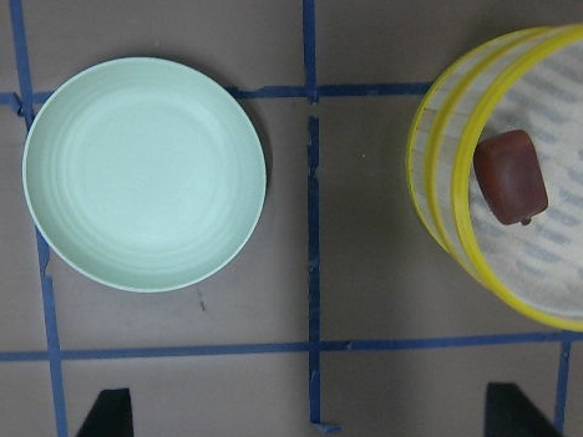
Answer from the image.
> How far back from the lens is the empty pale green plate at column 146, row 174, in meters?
0.492 meters
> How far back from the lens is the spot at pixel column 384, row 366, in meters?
0.562 meters
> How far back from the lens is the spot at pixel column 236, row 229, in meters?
0.499 meters
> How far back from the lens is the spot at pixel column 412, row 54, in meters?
0.494 meters
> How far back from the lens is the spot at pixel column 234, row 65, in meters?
0.483 meters
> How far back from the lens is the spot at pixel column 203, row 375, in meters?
0.548 meters
